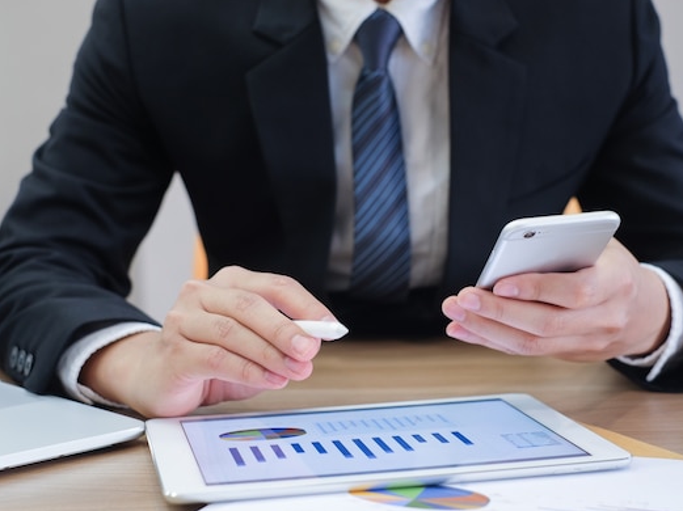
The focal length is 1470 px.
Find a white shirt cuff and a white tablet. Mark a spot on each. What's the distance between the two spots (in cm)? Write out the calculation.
White shirt cuff: pixel (673, 333), depth ≈ 102.3 cm
White tablet: pixel (371, 446), depth ≈ 82.9 cm
Gap in the image plane ≈ 22.0 cm
Depth gap = 102.3 - 82.9 = 19.4 cm
Straight-line distance = sqrt(gap in the image plane^2 + depth gap^2) = sqrt(22.0^2 + 19.4^2) = 29.3 cm
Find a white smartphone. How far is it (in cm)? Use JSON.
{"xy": [549, 244], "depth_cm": 84.2}
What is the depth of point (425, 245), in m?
1.218
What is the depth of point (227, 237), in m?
1.262
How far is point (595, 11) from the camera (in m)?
1.217
